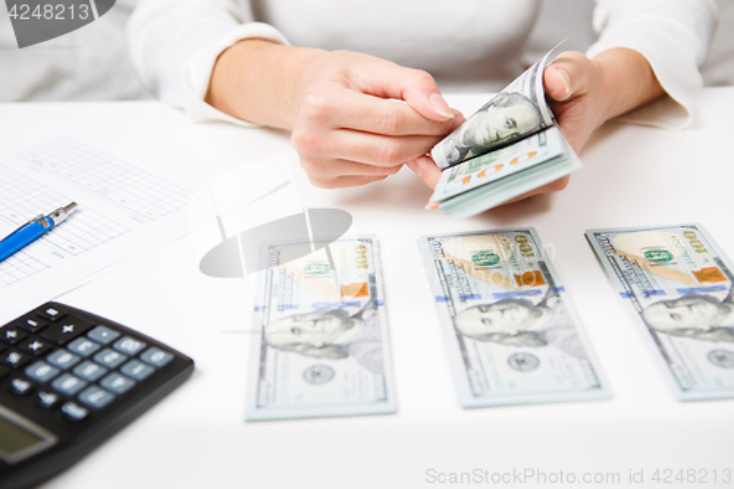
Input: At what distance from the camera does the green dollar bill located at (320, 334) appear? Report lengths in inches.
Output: 14.8
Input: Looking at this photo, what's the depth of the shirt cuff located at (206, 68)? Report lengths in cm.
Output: 57.7
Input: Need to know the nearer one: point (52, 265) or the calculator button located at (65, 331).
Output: calculator button located at (65, 331)
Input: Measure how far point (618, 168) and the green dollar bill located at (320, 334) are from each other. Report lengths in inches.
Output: 9.9
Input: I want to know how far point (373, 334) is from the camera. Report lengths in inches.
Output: 14.8
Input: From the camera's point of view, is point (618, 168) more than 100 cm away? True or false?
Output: False
